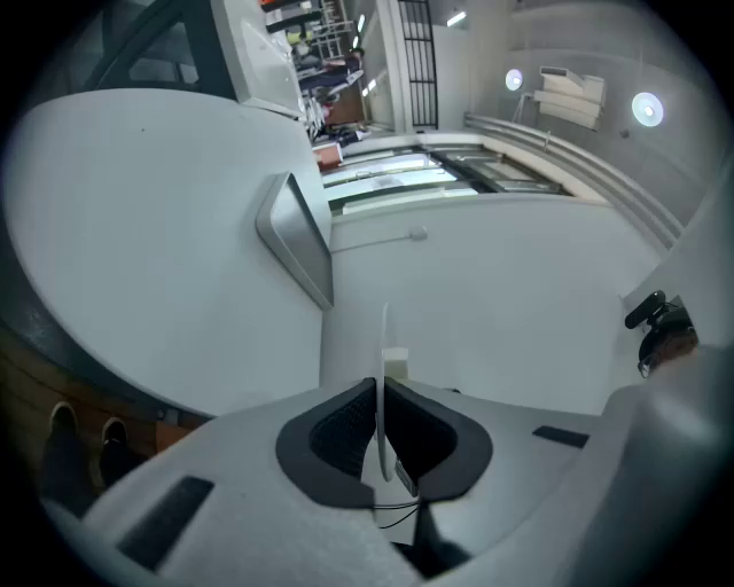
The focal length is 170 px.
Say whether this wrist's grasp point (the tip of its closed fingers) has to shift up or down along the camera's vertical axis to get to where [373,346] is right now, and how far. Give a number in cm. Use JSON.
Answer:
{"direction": "down", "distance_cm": 14.7}

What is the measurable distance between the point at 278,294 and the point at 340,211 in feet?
5.503

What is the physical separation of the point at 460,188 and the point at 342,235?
5.491ft

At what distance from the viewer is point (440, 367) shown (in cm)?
55.7

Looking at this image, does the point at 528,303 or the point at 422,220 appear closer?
the point at 528,303

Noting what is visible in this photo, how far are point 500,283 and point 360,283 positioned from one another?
0.650 meters

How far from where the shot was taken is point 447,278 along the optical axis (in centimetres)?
74.3

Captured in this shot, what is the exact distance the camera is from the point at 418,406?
69 millimetres

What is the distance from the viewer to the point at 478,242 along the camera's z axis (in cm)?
83.5

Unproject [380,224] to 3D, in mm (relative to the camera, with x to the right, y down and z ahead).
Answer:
(56, -411, 993)

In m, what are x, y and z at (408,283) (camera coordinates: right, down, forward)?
(0.167, -0.040, 0.750)

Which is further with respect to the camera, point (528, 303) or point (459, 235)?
point (459, 235)

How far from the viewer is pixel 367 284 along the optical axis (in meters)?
0.772

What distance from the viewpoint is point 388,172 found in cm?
215.1

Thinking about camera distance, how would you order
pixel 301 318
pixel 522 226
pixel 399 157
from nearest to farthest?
1. pixel 301 318
2. pixel 522 226
3. pixel 399 157

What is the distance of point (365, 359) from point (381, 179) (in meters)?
2.245

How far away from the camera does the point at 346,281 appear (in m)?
0.796

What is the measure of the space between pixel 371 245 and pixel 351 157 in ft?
9.725

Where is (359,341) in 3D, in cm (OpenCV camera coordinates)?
(-4.3, 18.3, 64.0)

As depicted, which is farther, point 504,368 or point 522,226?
point 522,226

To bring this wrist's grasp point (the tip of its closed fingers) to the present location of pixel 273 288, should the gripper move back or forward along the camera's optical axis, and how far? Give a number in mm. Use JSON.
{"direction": "forward", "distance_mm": 215}

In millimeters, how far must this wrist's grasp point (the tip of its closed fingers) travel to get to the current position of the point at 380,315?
579

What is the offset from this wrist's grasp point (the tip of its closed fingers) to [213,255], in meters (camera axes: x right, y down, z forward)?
(-0.215, -0.103, 0.070)

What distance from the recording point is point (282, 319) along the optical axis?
344 millimetres

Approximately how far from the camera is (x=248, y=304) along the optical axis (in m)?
0.246

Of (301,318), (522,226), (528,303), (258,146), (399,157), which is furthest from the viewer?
(399,157)

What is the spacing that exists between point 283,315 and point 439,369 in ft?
1.715
